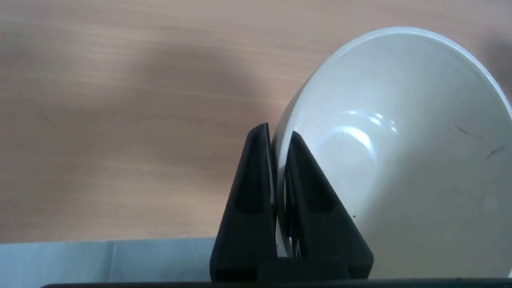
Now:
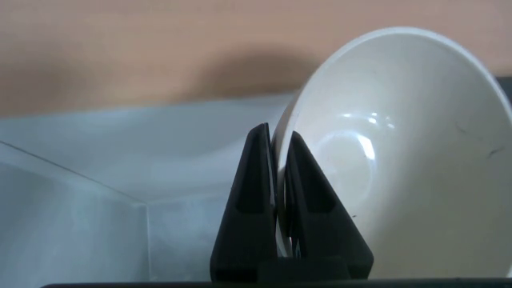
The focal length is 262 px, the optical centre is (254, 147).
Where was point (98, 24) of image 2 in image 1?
[130, 186]
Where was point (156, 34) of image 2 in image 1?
[172, 197]
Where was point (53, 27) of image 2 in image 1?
[97, 187]
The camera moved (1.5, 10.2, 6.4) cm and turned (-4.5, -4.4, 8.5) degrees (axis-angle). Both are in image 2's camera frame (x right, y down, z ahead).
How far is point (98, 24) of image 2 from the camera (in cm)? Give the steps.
Match in image 1: (130, 186)
Lens distortion: small
With the camera's turn undone = (130, 186) rotated by (4.5, 4.4, -8.5) degrees = (160, 180)
Shift in y = 180 − 24 = 156 px
Pixels from centre = 180 − 147 = 33 px
Depth = (focal length × move down − pixels from centre × move ahead) / shift = (262 × 10.2 − 33 × 6.4) / 156 = (2672.4 − 211.2) / 156 = 2461.2 / 156 = 15.8 cm
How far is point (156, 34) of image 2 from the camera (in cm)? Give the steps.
Match in image 1: (172, 197)
Lens distortion: small
With the camera's turn undone = (172, 197) rotated by (4.5, 4.4, -8.5) degrees = (201, 185)
Shift in y = 185 − 34 = 151 px
Pixels from centre = 185 − 147 = 38 px
Depth = (focal length × move down − pixels from centre × move ahead) / shift = (262 × 10.2 − 38 × 6.4) / 151 = (2672.4 − 243.2) / 151 = 2429.2 / 151 = 16.1 cm
